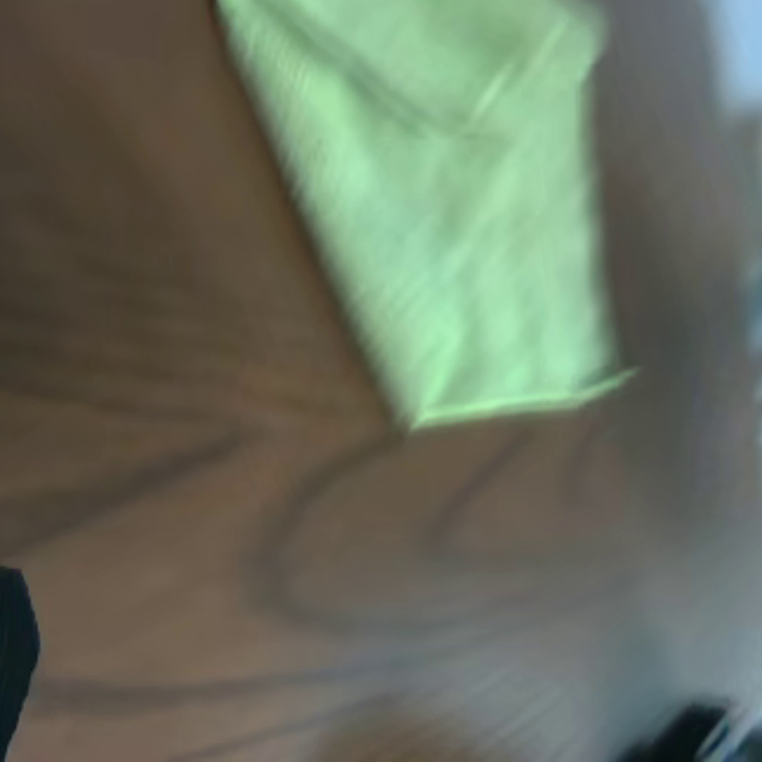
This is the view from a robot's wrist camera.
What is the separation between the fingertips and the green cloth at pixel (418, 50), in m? Something like 0.305 m.
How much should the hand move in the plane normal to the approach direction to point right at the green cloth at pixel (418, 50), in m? Shift 0.011 m right and 0.036 m up.
